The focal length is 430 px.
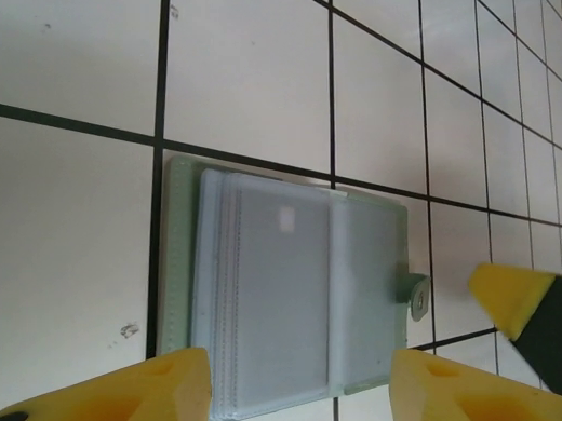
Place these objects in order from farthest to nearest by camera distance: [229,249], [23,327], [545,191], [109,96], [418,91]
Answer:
[545,191], [418,91], [229,249], [109,96], [23,327]

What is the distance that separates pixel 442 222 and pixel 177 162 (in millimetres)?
209

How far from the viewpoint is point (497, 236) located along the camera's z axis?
0.368 metres

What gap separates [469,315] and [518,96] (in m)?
0.255

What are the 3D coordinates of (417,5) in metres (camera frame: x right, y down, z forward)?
(0.101, -0.151, 0.312)

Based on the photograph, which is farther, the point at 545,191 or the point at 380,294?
the point at 545,191

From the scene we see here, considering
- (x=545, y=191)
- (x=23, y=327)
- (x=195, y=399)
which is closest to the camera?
(x=195, y=399)

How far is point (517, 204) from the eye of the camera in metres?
0.407

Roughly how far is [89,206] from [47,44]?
5.5cm

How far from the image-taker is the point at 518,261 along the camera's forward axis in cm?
39.4

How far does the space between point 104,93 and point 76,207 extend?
4.2 centimetres

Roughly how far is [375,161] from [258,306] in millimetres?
121

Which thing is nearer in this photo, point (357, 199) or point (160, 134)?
point (160, 134)

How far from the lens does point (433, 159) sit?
1.001ft

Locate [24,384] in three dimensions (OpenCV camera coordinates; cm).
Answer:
(-7.7, 5.2, 12.9)

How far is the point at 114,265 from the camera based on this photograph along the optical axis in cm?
15.0

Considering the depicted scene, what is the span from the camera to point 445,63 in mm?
333

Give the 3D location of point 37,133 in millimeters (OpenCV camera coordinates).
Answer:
(-78, -25, 138)

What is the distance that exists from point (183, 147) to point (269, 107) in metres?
0.053

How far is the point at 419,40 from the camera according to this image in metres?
0.308

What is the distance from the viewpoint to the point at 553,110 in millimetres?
521

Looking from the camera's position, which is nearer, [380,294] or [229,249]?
[229,249]

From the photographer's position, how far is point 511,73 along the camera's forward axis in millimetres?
432
